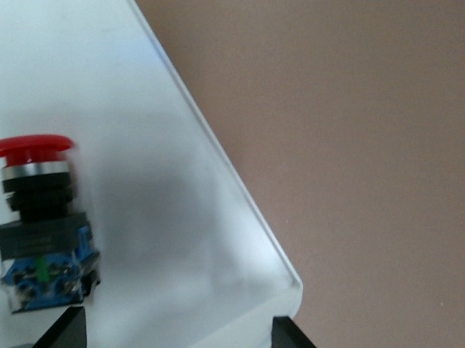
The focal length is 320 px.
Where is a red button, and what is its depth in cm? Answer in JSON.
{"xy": [24, 149], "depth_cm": 16.2}
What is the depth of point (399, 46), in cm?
30.3
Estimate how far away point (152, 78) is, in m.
0.195
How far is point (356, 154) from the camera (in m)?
0.306
